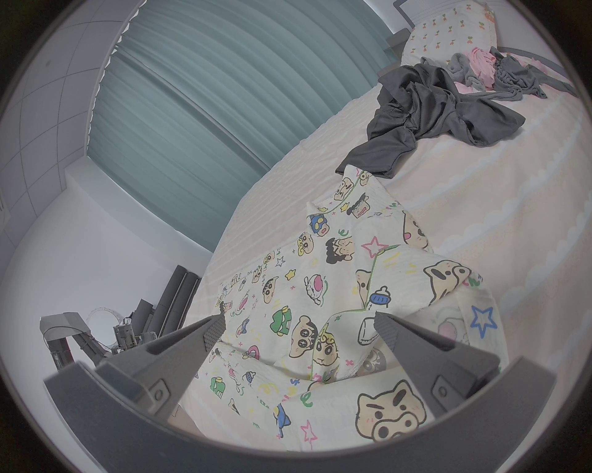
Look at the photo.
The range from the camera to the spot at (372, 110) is 46.7 cm.
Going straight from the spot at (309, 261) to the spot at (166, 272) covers 246.7 cm.
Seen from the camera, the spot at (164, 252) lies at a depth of 191.9 cm.
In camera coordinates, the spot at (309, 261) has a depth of 26.1 cm.
